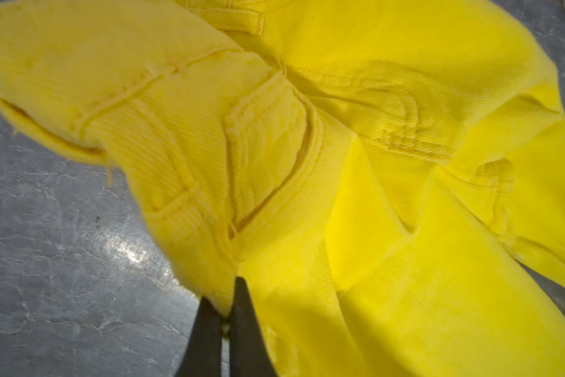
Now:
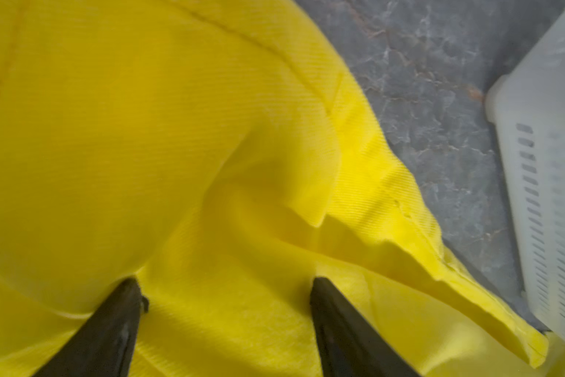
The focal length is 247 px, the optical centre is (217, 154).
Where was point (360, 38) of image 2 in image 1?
out of view
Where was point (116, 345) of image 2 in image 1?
on the gripper
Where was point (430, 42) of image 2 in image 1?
out of view
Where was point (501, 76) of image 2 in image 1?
out of view
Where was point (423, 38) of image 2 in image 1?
out of view
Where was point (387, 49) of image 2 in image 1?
out of view
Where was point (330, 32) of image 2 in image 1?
out of view
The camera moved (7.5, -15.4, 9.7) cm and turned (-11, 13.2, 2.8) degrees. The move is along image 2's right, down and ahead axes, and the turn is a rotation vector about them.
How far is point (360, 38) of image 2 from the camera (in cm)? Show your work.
Same point in image 1: out of view, so can't triangulate
Depth by eye ~ 11.2 cm
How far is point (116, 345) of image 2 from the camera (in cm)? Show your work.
Same point in image 1: it moves with the camera, so can't triangulate
Depth by eye ~ 7.8 cm
